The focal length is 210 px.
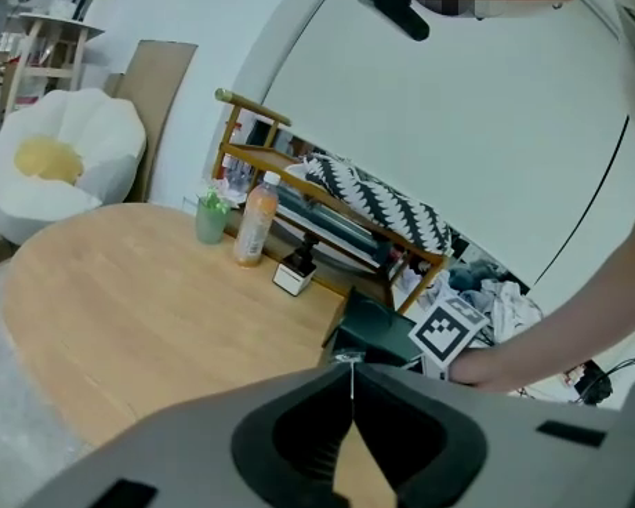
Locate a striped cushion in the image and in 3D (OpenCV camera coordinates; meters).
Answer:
(366, 200), at (0.103, -0.115, 0.430)

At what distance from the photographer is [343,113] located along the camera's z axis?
0.855 metres

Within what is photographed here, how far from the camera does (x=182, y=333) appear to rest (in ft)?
1.004

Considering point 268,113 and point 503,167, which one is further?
point 503,167

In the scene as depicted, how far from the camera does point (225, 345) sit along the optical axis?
32.3cm

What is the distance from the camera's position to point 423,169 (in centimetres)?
83.1

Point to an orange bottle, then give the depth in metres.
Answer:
(257, 221), 0.434 metres

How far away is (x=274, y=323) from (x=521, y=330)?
3.994 feet

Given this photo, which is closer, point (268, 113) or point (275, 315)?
point (275, 315)

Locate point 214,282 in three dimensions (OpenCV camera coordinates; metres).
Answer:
(-0.218, 0.058, 0.426)

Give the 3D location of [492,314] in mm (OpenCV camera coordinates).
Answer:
(891, 311, 821)

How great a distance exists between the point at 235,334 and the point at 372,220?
1.174ft

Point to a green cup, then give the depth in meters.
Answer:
(210, 217), 0.462 meters

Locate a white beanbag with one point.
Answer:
(51, 159)

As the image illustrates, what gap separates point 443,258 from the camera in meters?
0.473

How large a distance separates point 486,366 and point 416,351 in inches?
8.19

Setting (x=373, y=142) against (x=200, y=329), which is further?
(x=373, y=142)

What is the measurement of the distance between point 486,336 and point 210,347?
1.157 meters

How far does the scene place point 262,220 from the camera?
0.436m

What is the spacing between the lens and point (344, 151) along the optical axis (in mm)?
914

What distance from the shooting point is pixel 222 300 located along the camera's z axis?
0.397m
